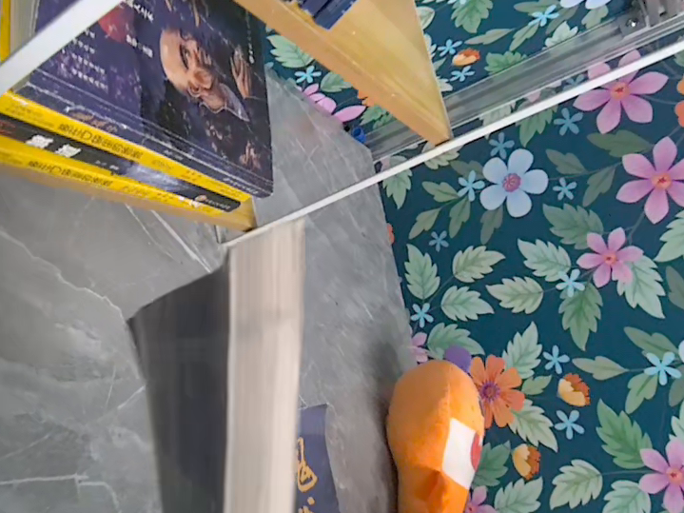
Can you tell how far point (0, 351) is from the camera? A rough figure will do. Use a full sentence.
The distance between the lens and point (0, 351) is 32 cm.
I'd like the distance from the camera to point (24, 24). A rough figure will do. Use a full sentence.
From the viewpoint of this photo, point (24, 24) is 28 cm away.
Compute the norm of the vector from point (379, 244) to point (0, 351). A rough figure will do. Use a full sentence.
Between point (379, 244) and point (0, 351), the distance is 60 cm.
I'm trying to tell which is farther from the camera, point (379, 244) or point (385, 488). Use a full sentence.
In terms of distance to the camera, between point (379, 244) and point (385, 488) the larger belongs to point (379, 244).
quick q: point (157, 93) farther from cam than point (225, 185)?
No
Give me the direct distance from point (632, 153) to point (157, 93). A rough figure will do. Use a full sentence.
Going straight from point (632, 153) to point (157, 93) covers 69 cm.
